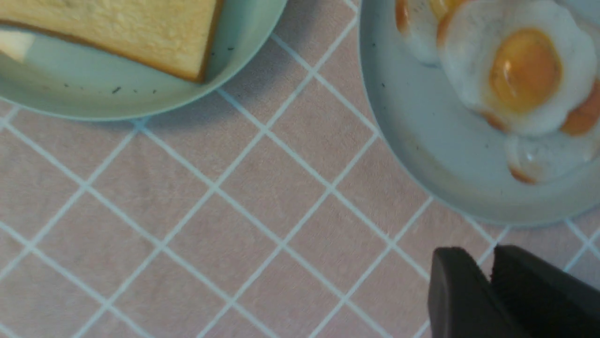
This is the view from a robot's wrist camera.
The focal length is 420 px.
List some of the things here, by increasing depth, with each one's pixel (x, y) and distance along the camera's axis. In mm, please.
1. toasted bread slice: [174, 37], 197 mm
2. light green plate: [56, 77], 205 mm
3. fried egg: [417, 21], 232 mm
4. fried egg: [522, 66], 234 mm
5. light green plate: [453, 154], 247 mm
6. fried egg: [552, 157], 252 mm

